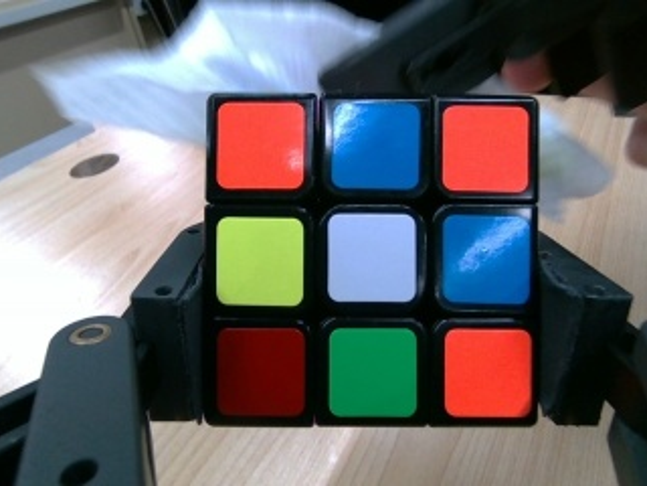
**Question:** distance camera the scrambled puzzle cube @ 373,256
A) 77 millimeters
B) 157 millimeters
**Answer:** A) 77 millimeters

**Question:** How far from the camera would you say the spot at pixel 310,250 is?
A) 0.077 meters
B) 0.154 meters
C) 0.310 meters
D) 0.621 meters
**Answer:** A) 0.077 meters

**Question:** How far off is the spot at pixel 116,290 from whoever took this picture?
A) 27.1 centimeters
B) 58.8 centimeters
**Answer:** A) 27.1 centimeters

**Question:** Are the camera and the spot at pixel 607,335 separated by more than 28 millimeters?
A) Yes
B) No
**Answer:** A) Yes

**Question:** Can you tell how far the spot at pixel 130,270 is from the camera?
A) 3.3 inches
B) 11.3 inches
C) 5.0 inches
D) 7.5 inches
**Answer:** B) 11.3 inches

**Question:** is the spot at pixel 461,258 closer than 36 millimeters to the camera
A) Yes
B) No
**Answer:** B) No

